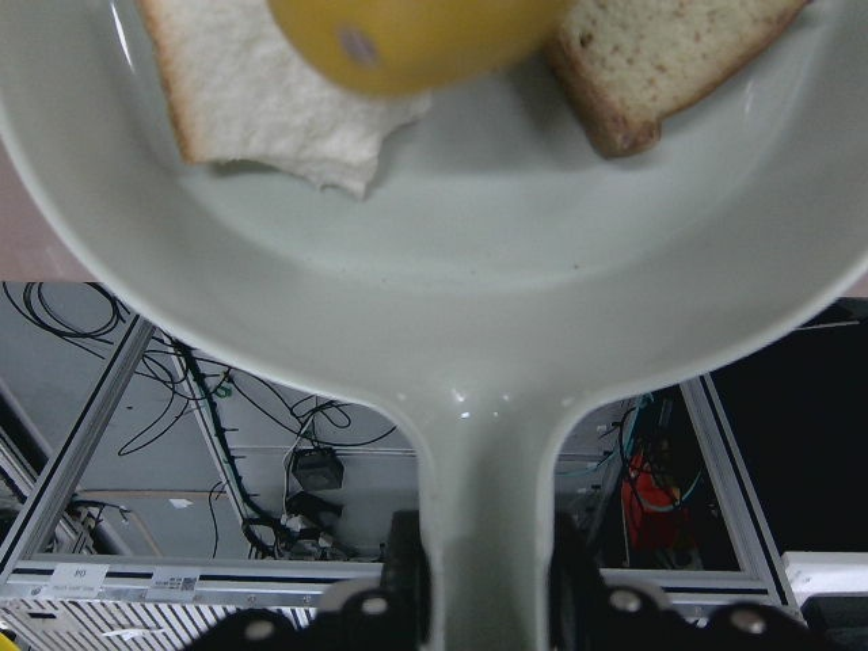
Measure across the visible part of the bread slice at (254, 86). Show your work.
Real span ~ 6.9 cm
Endpoints: (159, 67), (413, 119)
Apparent span = sqrt((413 - 159)**2 + (119 - 67)**2) = 259 px
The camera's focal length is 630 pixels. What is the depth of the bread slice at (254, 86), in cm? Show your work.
Depth = focal length * real span / apparent span = 630 * 6.9 / 259 = 16.8 cm
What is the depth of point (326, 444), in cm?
173.8
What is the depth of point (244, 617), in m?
0.105
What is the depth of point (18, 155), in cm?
13.0
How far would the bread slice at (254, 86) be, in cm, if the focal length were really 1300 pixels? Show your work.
Depth = focal length * real span / apparent span = 1300 * 6.9 / 259 = 34.6 cm
